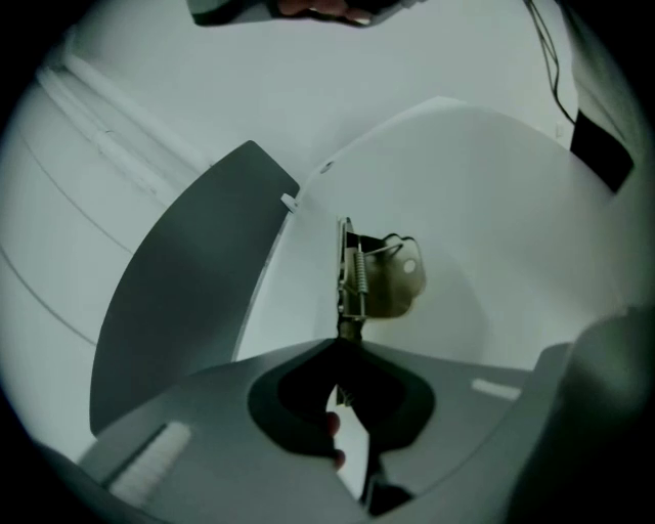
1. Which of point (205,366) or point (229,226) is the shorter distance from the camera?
point (205,366)
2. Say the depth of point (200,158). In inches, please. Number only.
18
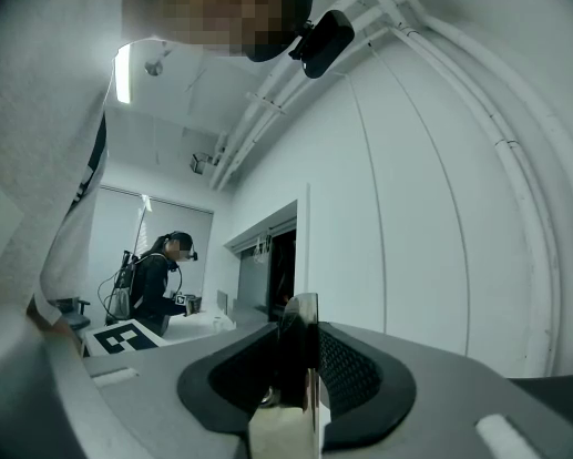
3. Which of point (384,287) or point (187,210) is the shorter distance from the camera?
point (384,287)
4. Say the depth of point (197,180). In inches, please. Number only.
89
